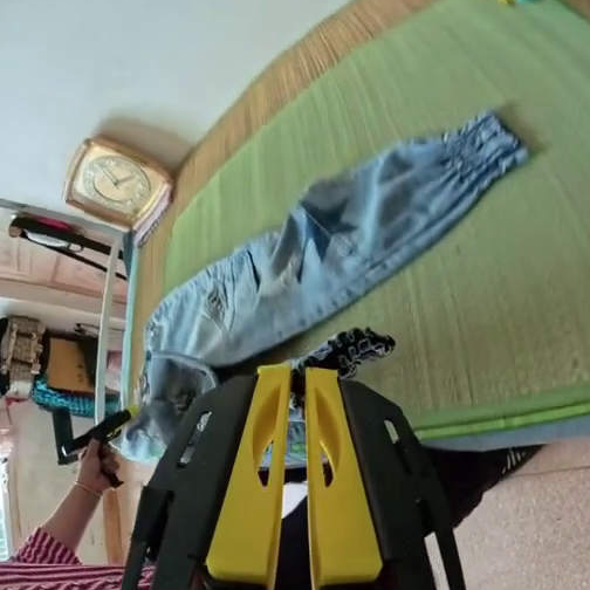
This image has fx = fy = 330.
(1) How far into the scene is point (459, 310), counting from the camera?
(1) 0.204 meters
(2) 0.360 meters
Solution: 2
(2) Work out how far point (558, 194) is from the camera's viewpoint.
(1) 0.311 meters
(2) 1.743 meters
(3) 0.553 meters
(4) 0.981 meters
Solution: 1
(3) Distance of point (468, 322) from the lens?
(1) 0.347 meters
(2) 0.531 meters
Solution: 1
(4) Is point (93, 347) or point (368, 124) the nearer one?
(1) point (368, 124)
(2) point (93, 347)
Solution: 1
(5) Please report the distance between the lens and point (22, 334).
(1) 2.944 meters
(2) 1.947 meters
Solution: 2
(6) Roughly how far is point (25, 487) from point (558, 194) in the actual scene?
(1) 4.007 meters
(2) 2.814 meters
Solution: 1
